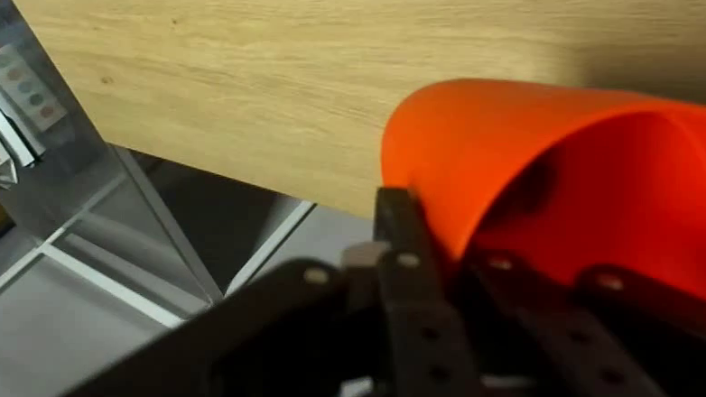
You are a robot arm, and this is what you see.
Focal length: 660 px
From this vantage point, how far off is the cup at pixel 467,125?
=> around 16.7cm
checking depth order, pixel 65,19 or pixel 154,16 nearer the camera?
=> pixel 154,16
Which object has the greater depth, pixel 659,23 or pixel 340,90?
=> pixel 340,90
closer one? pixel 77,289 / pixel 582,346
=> pixel 582,346
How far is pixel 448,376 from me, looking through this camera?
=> around 9.1cm
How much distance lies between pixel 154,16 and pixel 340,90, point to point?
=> around 19.4cm
